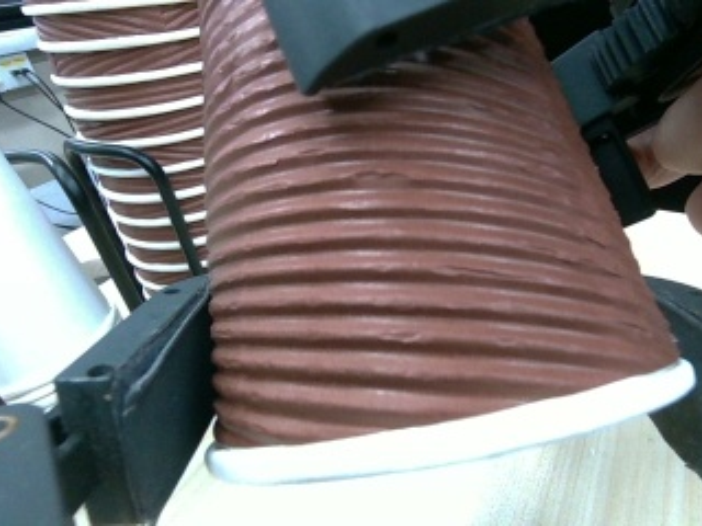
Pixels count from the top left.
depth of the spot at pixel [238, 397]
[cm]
7

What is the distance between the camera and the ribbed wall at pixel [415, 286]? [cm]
6

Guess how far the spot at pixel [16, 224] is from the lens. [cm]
19

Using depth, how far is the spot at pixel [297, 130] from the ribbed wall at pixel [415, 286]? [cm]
3

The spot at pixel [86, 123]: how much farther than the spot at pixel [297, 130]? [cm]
16

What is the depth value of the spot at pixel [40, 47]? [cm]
22

